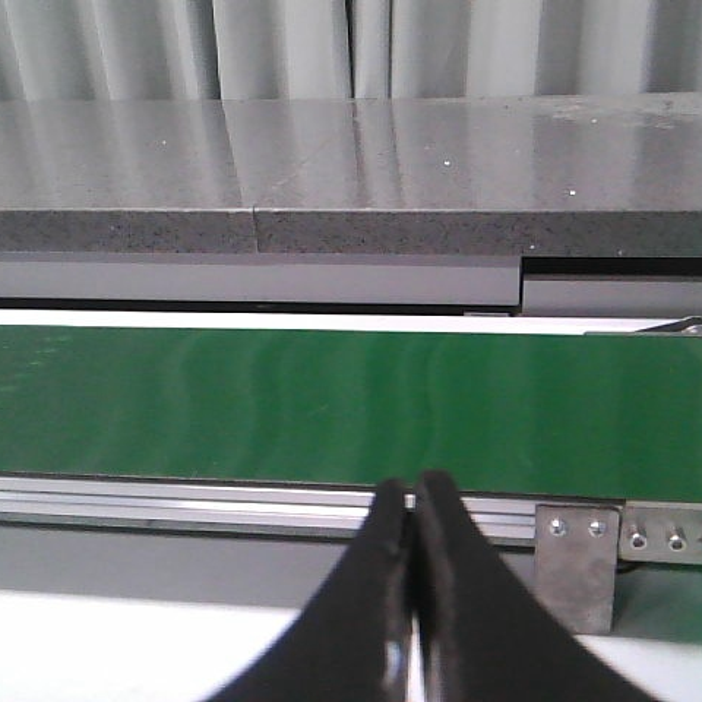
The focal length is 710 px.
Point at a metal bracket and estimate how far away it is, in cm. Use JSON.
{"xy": [576, 534], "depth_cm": 28.9}
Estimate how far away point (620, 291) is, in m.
0.587
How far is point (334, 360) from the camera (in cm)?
40.4
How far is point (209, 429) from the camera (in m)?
0.347
